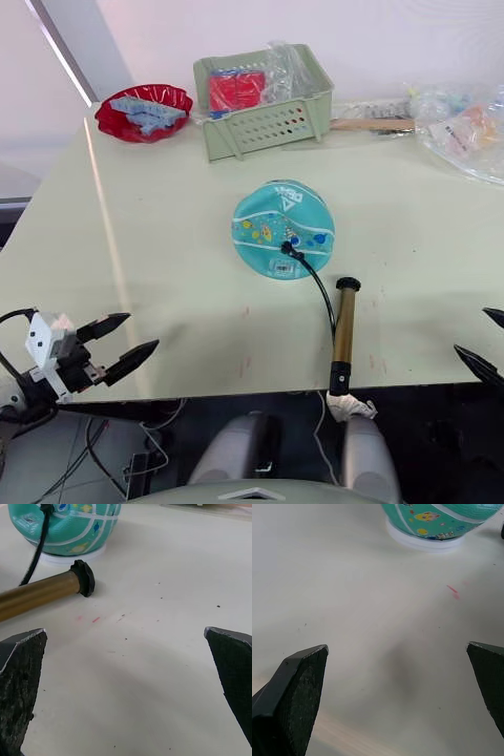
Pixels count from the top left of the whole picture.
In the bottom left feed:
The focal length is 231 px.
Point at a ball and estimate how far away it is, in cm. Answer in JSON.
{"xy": [65, 512], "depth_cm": 28.6}
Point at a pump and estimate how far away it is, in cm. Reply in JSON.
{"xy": [12, 604], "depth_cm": 23.6}
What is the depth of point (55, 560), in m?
0.351
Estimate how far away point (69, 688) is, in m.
0.196
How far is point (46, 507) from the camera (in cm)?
30.2
